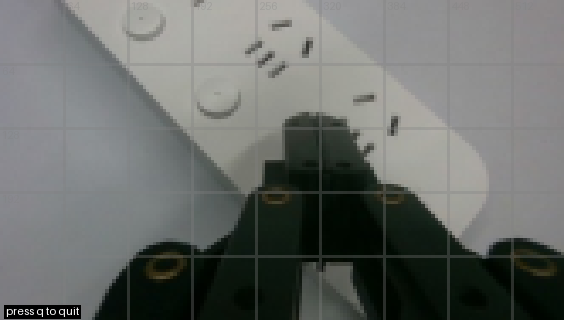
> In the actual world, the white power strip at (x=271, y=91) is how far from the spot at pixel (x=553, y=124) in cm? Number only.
13.2
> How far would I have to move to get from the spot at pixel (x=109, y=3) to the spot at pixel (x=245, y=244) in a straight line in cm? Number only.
11.4
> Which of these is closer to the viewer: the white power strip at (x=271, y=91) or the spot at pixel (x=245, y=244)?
spot at pixel (x=245, y=244)
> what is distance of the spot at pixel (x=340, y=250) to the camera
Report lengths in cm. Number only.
8.4
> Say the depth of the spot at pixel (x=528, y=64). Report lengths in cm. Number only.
16.0
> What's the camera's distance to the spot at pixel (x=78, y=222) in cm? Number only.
13.3
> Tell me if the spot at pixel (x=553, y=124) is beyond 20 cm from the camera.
no
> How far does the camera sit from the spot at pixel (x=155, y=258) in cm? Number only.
6.2
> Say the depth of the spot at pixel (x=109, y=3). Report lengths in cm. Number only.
12.7
